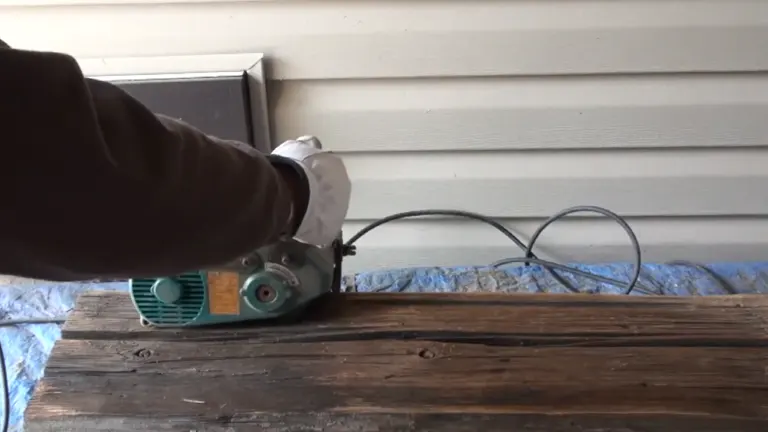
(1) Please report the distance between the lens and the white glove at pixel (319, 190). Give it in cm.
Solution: approximately 158.2 centimetres
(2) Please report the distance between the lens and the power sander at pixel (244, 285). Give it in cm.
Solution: approximately 172.6 centimetres
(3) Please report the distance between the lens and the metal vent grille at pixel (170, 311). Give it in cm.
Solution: approximately 175.9 centimetres
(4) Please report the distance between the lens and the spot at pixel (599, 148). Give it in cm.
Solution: approximately 219.0 centimetres
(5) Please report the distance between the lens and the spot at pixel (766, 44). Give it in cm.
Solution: approximately 206.1 centimetres
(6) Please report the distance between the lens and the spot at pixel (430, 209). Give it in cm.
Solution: approximately 225.6 centimetres
